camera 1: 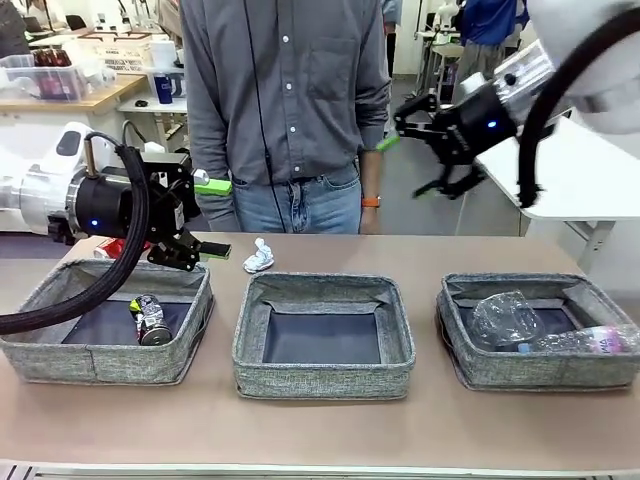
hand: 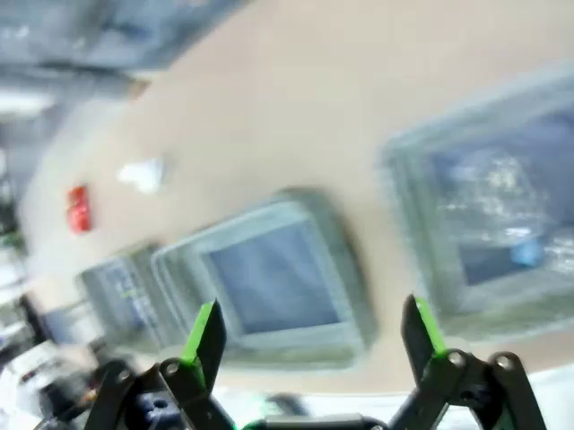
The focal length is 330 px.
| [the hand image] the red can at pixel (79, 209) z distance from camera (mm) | 673 |
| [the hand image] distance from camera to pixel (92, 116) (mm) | 1908 |
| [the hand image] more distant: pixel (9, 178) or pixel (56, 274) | pixel (9, 178) |
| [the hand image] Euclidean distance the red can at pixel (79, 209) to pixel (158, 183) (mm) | 304 |
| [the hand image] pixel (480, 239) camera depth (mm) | 323 |
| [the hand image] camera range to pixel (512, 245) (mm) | 305 |
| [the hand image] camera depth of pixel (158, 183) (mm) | 543 |
